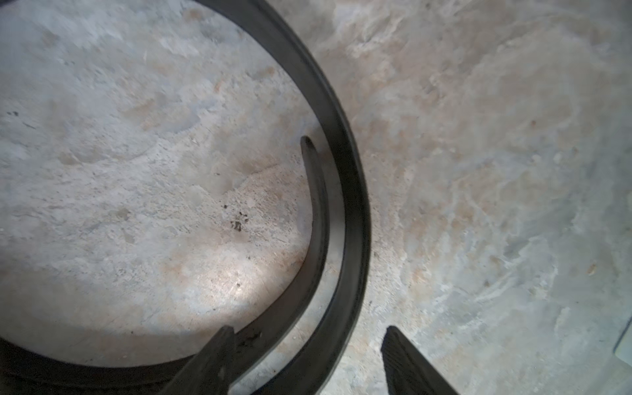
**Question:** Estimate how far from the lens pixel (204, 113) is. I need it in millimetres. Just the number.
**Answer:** 121

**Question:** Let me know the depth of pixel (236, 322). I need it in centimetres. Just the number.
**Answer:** 14.8

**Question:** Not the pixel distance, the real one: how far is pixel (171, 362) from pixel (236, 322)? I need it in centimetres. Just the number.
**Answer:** 4.8

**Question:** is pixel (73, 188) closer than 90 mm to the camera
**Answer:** No

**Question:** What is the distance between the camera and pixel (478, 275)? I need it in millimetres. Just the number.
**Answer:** 164

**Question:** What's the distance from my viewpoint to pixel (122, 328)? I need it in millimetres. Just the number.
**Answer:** 139

